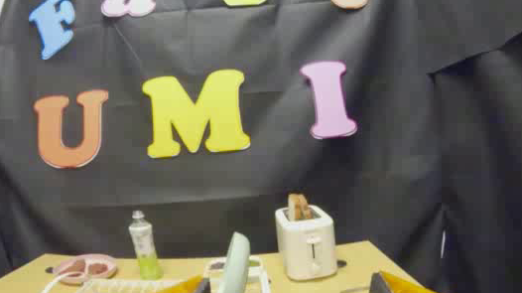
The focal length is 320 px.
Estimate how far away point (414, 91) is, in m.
1.105
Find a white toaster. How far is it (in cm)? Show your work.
Pixel: (307, 237)
Opposite edges: (277, 245), (334, 239)
Apparent size = √((334 - 277)² + (245 - 239)²) = 57 px
Actual size ≈ 13.4 cm
Depth = focal length · actual size / apparent size = 320 · 13.4 / 57 = 75.2 cm
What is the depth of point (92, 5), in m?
0.937
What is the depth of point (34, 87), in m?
0.893
